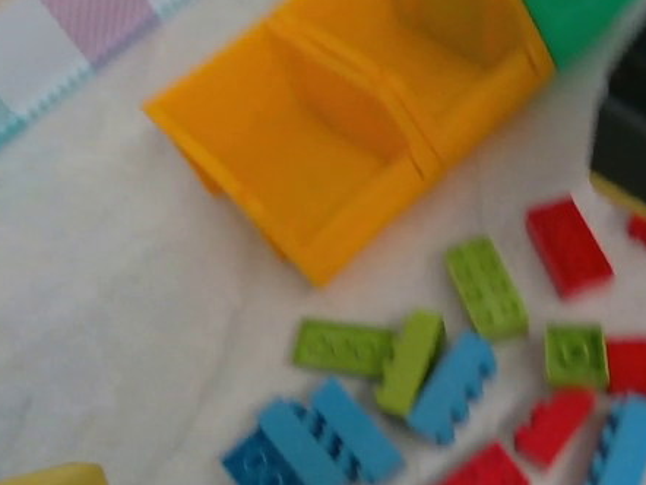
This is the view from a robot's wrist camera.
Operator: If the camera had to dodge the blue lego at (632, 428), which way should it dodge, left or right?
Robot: left
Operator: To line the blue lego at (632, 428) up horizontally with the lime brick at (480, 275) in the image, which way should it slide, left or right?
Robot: left
